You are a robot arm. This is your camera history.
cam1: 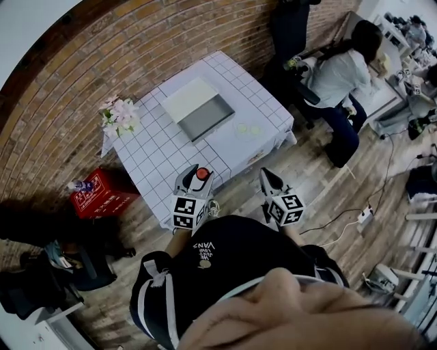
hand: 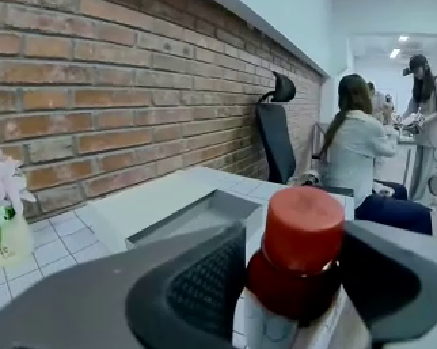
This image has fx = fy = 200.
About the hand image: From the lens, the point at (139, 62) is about 58.5 cm away.
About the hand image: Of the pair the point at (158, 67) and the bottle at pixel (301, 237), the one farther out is the point at (158, 67).
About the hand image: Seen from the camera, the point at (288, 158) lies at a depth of 124.0 cm.
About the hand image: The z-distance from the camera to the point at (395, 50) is 255.0 cm.
